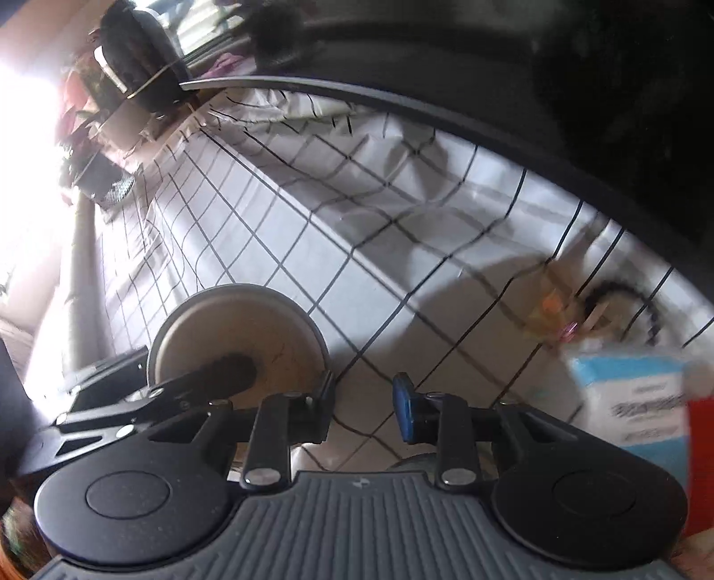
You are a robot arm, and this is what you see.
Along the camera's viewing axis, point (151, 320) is 12.9 inches out.
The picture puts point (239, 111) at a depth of 16.6 inches.
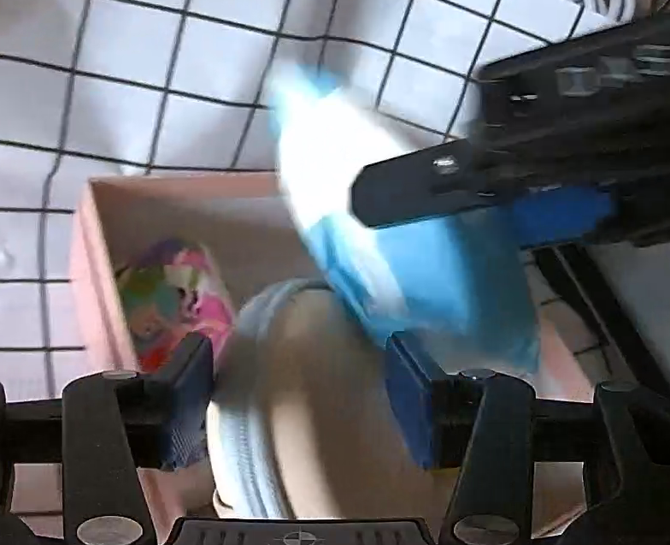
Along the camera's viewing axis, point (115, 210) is 10.0 inches out.
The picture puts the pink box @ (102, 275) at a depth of 9.1 inches.
